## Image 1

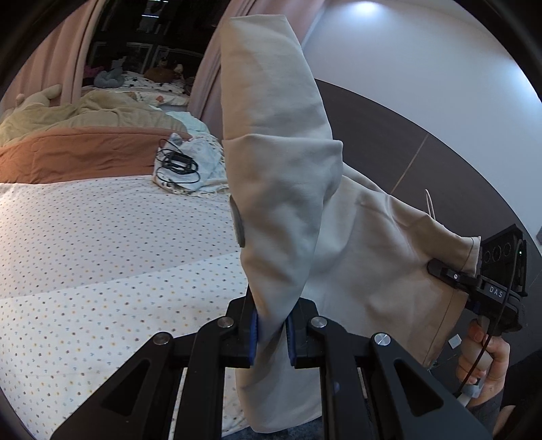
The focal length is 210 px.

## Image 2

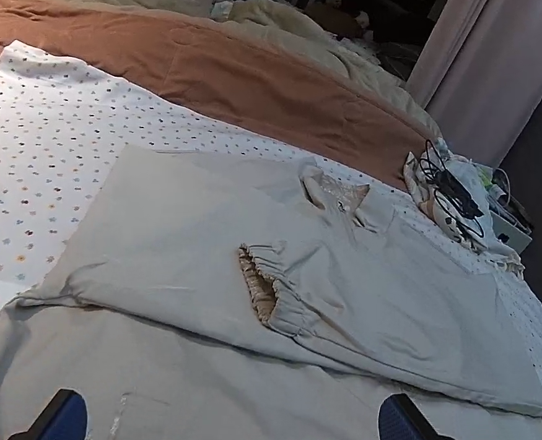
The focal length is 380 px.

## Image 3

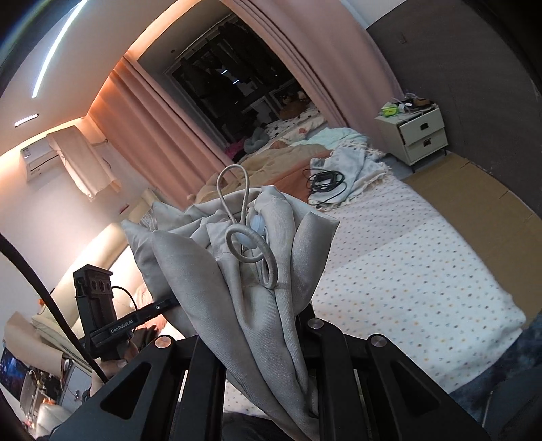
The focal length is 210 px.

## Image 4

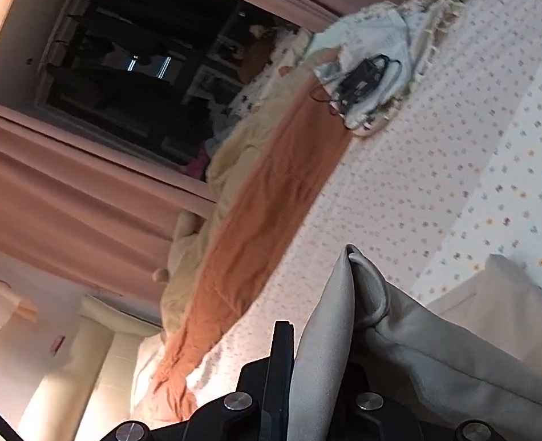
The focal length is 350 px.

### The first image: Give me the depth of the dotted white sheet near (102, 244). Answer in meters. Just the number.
0.405

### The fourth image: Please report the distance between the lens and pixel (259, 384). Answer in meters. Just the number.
0.096

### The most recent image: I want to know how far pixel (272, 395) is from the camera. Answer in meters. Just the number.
0.090

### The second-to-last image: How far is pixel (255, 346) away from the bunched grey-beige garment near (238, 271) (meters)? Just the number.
0.031

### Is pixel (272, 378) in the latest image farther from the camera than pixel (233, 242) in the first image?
no

